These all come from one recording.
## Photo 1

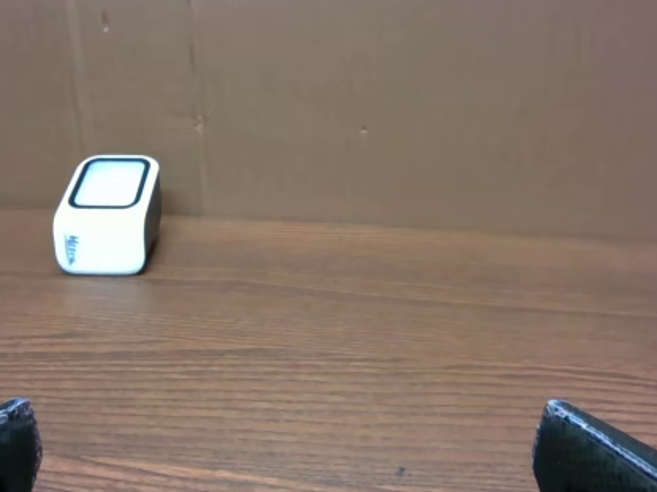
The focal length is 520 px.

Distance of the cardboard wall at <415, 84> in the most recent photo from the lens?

56.5 centimetres.

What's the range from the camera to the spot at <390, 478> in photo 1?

30.7 centimetres.

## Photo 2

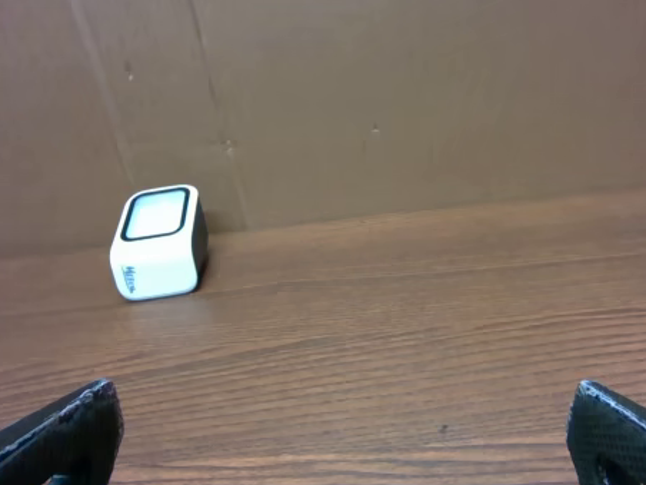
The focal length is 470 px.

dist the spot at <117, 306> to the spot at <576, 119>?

59.8 centimetres.

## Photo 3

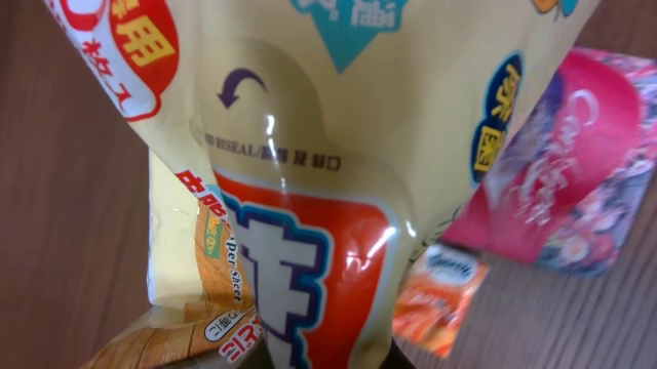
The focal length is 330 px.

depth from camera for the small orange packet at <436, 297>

22.9 centimetres.

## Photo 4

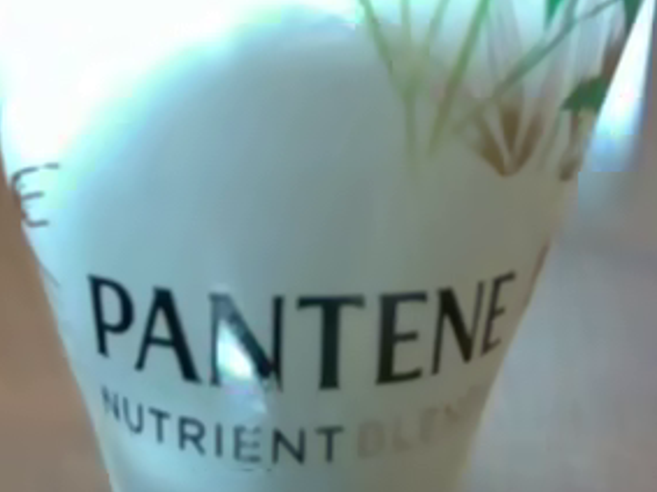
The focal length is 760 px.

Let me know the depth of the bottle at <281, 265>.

5.3 centimetres.

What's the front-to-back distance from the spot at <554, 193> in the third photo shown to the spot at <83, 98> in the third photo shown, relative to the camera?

11.3 centimetres.

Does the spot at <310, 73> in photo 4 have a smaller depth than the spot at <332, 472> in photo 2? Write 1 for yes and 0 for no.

1

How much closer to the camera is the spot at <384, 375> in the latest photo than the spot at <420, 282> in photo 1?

45.9 centimetres.

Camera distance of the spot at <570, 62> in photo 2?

54.4 centimetres.

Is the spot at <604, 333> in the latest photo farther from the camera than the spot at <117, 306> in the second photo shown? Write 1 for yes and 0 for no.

0

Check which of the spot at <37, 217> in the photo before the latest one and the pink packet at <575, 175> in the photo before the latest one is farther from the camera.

The spot at <37, 217> in the photo before the latest one.

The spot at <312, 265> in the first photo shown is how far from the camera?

53.8 centimetres.

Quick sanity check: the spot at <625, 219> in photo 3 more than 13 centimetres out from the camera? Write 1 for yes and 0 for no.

1

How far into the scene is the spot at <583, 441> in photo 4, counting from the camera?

23.0 centimetres.

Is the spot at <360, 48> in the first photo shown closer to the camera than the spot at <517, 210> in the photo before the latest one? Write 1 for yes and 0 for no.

0

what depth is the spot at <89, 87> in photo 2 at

60.0 centimetres.

